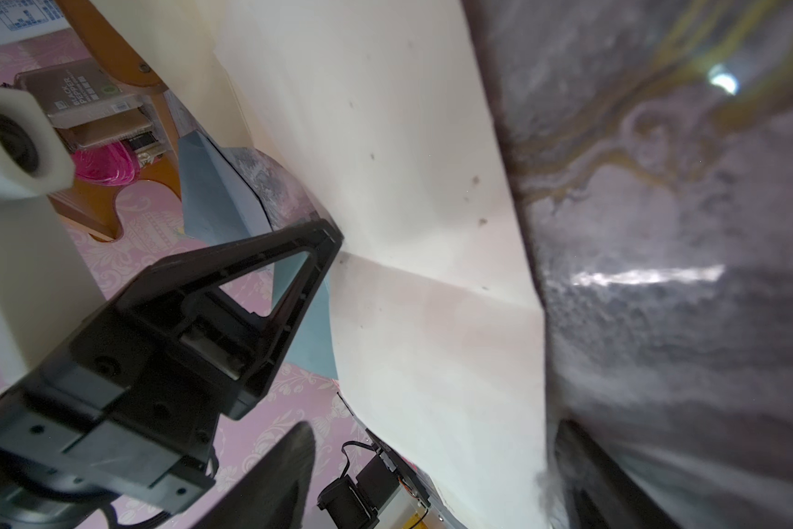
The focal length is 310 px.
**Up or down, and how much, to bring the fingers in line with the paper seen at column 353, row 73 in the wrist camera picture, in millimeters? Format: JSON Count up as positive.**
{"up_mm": 93}

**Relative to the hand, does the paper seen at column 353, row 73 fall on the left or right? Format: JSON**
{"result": "left"}

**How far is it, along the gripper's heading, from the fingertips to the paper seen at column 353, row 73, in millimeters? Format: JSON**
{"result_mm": 22}

